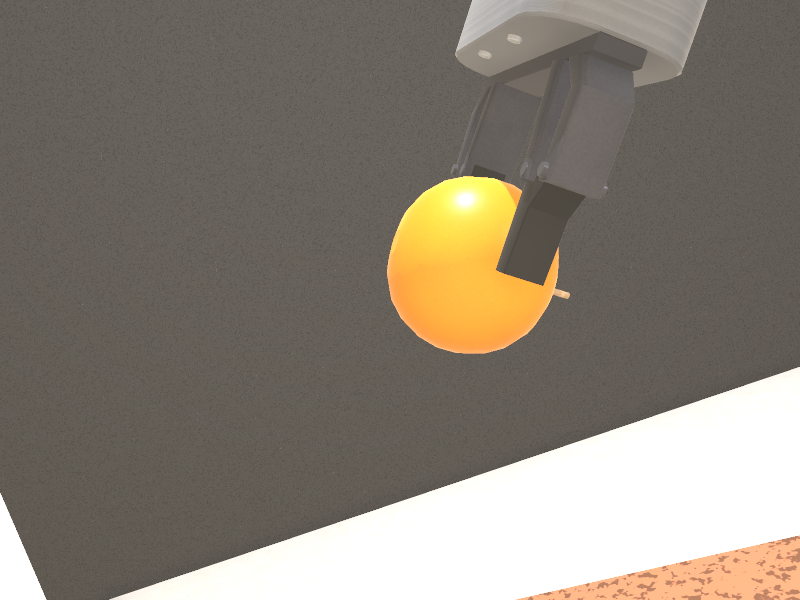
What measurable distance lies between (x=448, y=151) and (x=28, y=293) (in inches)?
55.54

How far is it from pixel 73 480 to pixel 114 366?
411 mm

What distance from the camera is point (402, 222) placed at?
0.27 meters

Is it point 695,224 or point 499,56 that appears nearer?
point 499,56

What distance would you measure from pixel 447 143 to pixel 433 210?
7.331ft

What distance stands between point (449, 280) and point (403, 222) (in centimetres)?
3.4

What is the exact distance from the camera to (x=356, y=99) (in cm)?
238.2

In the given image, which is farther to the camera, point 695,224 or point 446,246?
point 695,224

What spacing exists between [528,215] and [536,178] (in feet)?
0.04

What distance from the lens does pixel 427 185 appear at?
2.44 metres

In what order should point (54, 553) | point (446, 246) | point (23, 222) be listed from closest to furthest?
point (446, 246), point (23, 222), point (54, 553)

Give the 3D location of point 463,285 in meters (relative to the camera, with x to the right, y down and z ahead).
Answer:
(0.021, -0.005, 0.244)

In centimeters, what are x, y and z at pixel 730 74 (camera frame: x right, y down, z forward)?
(109.7, -74.8, 249.0)

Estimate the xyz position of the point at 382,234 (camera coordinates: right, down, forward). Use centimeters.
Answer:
(-5.7, -21.4, 245.5)

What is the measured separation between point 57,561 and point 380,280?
1433 mm

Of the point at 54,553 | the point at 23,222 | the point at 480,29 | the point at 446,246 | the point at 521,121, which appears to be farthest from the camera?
the point at 54,553

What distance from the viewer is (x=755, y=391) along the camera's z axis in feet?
8.49

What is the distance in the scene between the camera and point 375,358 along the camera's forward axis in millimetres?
2514

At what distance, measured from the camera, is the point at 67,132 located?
2.31 metres

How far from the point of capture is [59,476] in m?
2.47

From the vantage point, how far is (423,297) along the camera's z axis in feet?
0.82

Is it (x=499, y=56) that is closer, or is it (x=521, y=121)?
(x=499, y=56)

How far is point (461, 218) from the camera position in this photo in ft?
0.81
